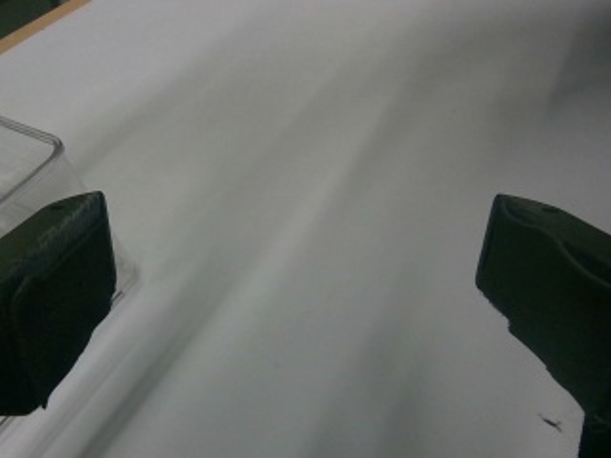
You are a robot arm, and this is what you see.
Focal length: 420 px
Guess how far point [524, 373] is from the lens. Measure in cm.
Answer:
Looks like 15.3 cm.
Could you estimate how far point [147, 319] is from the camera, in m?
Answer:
Roughly 0.178 m from the viewpoint.
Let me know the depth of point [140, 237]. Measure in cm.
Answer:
Depth: 21.0 cm.
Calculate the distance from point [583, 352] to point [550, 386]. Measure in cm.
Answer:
roughly 9.0 cm
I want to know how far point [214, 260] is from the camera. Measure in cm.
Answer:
Estimated at 19.7 cm.
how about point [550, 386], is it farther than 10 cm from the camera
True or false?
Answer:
True
